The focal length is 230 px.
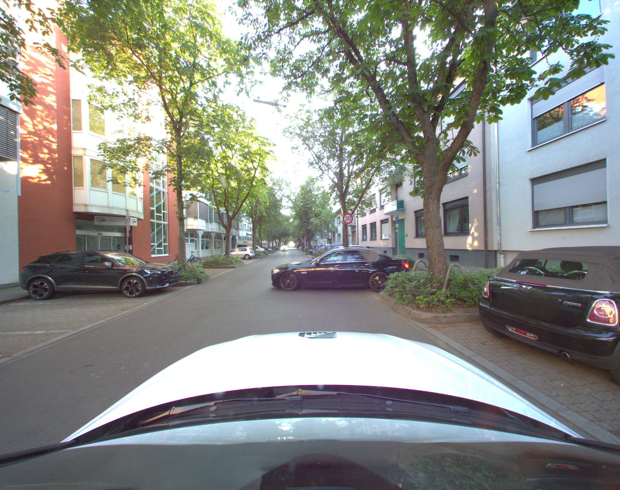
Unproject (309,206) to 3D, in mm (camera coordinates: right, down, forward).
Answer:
(-664, -5562, 35041)

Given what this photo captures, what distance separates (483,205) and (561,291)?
998 cm

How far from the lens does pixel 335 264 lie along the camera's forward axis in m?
7.60

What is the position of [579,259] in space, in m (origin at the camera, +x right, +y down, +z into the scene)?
(3.21, 0.19, 2.81)

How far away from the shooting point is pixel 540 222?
8582 mm

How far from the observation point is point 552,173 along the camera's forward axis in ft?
26.4

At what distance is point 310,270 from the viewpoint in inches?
304

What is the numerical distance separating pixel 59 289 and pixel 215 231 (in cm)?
2259

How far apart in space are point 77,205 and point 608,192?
21132mm

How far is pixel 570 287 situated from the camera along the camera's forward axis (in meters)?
2.66

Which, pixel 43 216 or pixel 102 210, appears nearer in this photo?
pixel 43 216

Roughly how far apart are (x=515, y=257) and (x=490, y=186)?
8918 mm

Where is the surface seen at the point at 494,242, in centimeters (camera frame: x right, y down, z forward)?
(804, -5, 1037)

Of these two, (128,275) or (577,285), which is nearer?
(577,285)

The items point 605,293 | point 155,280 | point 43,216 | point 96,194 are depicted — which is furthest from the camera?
point 96,194

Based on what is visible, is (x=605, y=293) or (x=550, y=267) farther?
(x=550, y=267)

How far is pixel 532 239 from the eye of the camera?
8.71 metres

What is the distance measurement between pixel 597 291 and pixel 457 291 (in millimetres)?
2545

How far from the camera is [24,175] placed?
9.65 meters

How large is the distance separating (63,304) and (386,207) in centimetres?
1998

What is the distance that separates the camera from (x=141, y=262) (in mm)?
8719

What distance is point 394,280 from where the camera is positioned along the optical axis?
580cm

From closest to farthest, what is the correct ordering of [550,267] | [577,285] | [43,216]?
[577,285]
[550,267]
[43,216]
